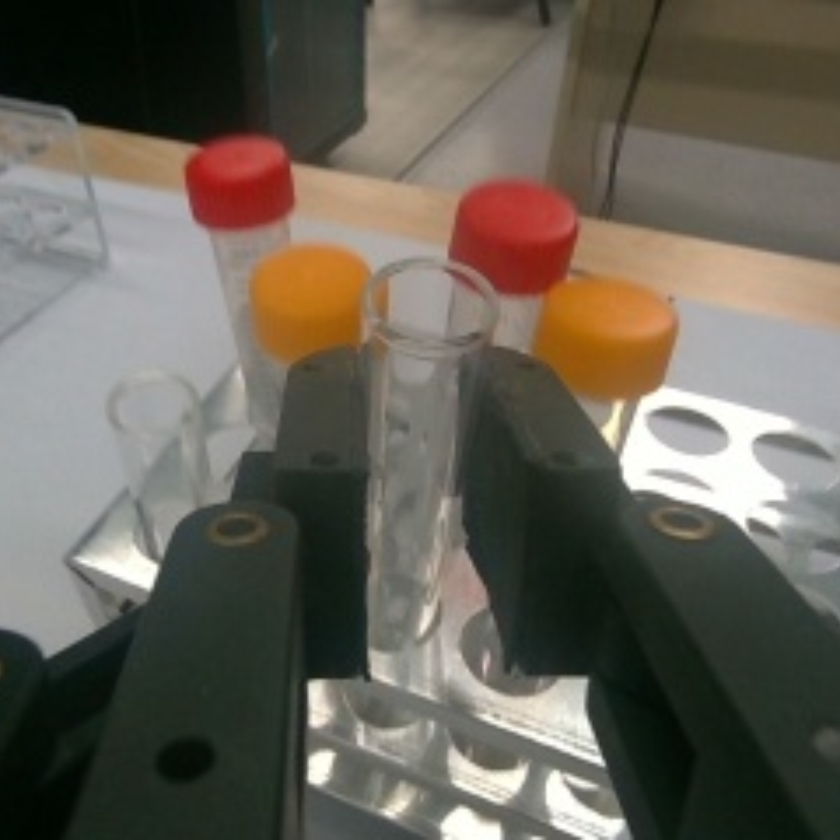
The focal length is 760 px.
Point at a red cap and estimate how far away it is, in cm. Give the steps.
Pixel: (239, 173)
Opposite edges: (187, 189), (287, 174)
Apparent size = √((287 - 187)² + (189 - 174)²) = 101 px
Real size ≈ 2.0 cm
Depth = focal length × real size / apparent size = 760 × 2.0 / 101 = 15.0 cm
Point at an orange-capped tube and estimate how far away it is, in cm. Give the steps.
Pixel: (610, 323)
Opposite edges: (544, 314), (658, 383)
Apparent size = √((658 - 544)² + (383 - 314)²) = 133 px
Real size ≈ 2.0 cm
Depth = focal length × real size / apparent size = 760 × 2.0 / 133 = 11.4 cm
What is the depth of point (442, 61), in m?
2.720
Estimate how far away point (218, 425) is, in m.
0.179
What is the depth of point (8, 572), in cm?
23.8
